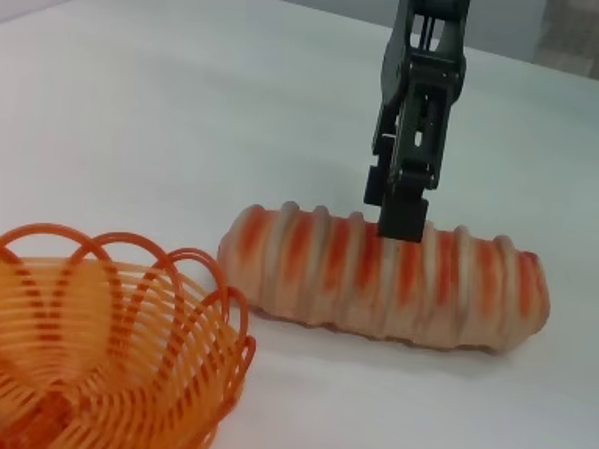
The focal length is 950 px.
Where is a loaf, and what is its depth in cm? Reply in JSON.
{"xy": [450, 290], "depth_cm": 41.7}
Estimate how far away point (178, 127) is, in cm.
59.4
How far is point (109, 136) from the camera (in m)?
0.563
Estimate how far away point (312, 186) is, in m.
0.560
